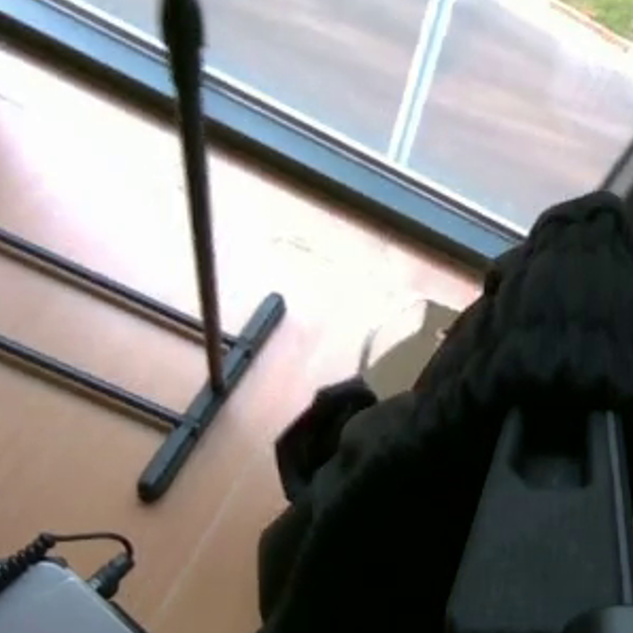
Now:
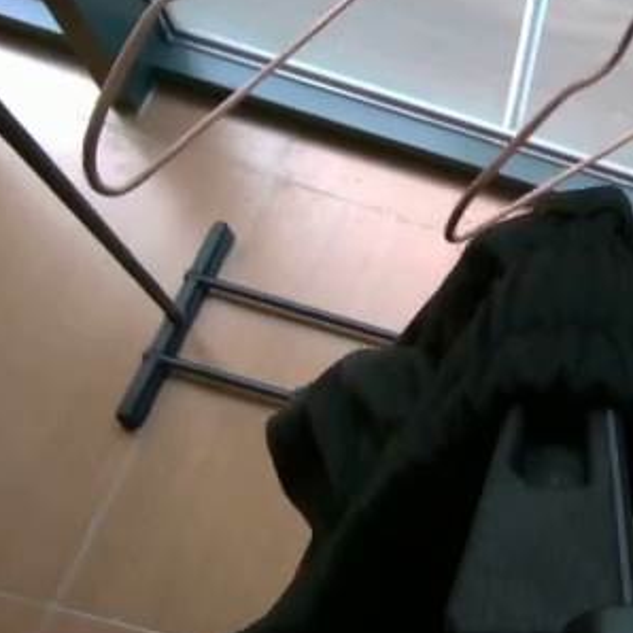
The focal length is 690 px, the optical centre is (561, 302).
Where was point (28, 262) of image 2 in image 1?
out of view
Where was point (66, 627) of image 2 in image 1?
out of view
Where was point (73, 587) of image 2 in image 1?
out of view
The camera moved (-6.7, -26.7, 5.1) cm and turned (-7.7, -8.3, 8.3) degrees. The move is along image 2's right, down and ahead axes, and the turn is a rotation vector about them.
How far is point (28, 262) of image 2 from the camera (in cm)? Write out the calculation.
In image 1: out of view, so can't triangulate
Depth by eye ≈ 126.6 cm
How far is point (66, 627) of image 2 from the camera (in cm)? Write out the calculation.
In image 1: out of view, so can't triangulate
Depth by eye ≈ 105.9 cm
